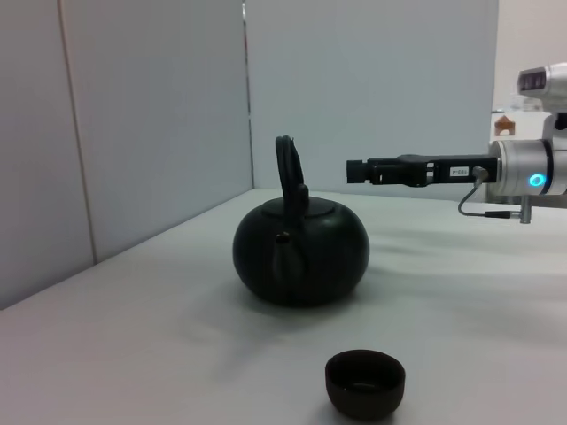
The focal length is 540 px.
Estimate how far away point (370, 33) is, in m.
0.834
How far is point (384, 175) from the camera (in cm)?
54.6
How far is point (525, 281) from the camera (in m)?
0.546
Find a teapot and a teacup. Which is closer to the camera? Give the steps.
Teapot: pixel (301, 249), depth ~ 47.1 cm
Teacup: pixel (364, 382), depth ~ 37.1 cm
Depths: 37.1 < 47.1
Closer to the camera: teacup
